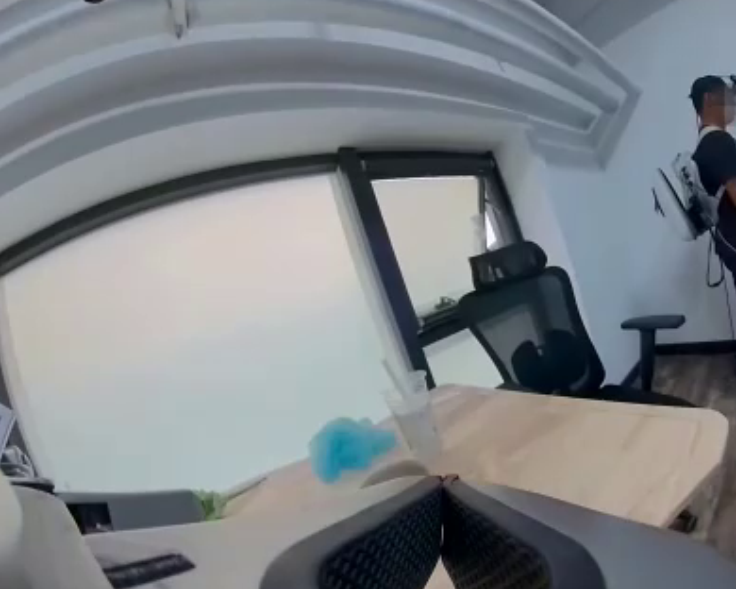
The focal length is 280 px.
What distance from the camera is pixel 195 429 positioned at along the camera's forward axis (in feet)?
3.02

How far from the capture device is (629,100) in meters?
1.27

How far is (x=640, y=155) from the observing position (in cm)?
129.7

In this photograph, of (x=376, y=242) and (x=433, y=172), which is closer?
(x=376, y=242)

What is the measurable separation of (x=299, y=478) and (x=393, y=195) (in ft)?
4.14

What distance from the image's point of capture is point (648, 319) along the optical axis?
60.7 cm

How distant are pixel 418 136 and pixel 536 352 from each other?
109.0cm

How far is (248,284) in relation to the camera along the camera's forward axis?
1.09 m

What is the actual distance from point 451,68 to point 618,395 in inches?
60.71

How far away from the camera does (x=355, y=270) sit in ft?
4.02

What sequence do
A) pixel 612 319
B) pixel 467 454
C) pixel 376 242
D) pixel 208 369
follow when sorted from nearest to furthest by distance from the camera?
pixel 467 454
pixel 208 369
pixel 376 242
pixel 612 319

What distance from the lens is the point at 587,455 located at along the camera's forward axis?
0.27m

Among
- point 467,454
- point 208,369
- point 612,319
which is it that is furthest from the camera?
point 612,319

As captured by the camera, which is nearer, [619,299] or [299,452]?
[299,452]

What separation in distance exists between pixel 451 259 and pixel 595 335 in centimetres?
93.5

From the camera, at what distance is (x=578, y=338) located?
877 mm

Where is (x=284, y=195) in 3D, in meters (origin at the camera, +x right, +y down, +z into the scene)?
(-0.356, -0.410, 1.202)

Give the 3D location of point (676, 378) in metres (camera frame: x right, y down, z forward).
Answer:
(1.857, 0.477, 1.029)

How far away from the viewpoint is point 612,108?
1390 millimetres

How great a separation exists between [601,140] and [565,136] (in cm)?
41.0

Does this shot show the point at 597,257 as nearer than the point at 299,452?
No

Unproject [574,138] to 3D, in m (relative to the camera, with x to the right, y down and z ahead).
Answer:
(1.367, -1.169, 1.552)

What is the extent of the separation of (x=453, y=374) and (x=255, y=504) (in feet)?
3.16
